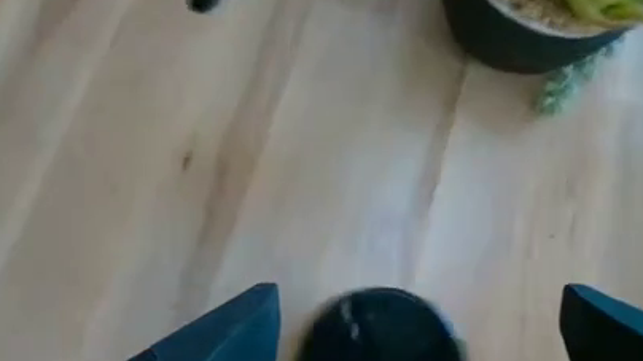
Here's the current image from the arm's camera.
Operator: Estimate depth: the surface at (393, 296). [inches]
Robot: Looks like 5.2 in.
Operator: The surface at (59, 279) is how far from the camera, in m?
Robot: I'd estimate 0.231 m.
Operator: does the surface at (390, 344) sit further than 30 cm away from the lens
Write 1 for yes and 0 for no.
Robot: 0
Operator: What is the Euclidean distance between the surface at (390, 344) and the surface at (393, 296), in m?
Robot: ~0.012 m
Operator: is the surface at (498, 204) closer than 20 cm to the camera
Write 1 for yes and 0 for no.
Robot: 0
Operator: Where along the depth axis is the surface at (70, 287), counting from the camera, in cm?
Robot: I'd say 23.0 cm.
